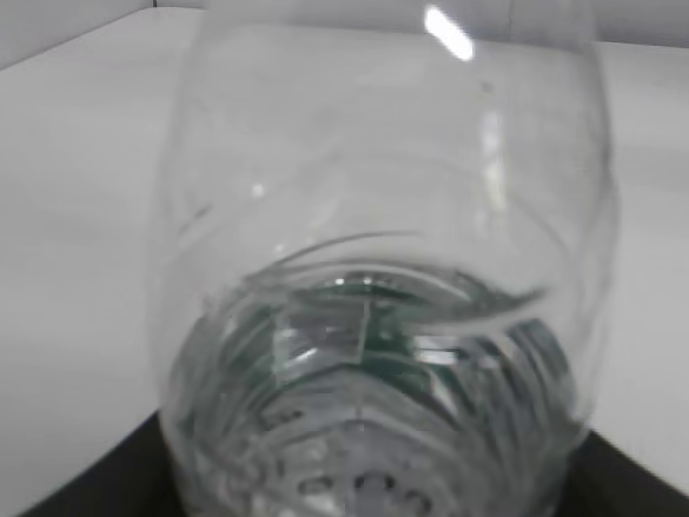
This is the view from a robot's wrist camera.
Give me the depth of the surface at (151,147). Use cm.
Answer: 34.8 cm
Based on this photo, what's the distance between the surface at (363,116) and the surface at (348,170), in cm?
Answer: 7.4 cm
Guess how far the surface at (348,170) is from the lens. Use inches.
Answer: 13.0 in
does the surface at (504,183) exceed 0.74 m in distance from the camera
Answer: No
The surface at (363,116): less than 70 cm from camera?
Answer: Yes
